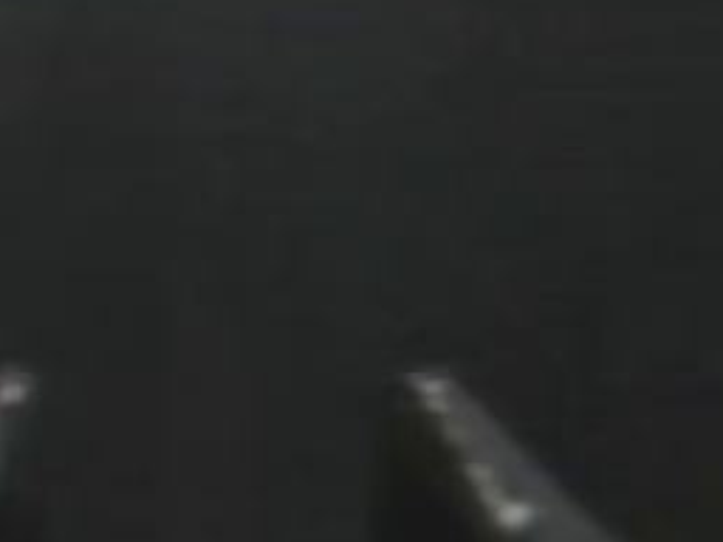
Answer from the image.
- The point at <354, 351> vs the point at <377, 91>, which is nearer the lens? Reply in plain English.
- From the camera's viewpoint, the closer of the point at <354, 351> and the point at <377, 91> is the point at <354, 351>.
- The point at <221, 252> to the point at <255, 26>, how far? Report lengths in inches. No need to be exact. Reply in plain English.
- In the real scene, the point at <221, 252> and the point at <255, 26> are separated by 4 inches, point to point.
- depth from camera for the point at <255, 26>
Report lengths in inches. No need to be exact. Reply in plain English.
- The image puts the point at <255, 26> at a depth of 19 inches.
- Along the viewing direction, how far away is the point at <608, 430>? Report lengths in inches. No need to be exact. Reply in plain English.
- From the viewpoint of this photo, the point at <608, 430> is 15 inches away.
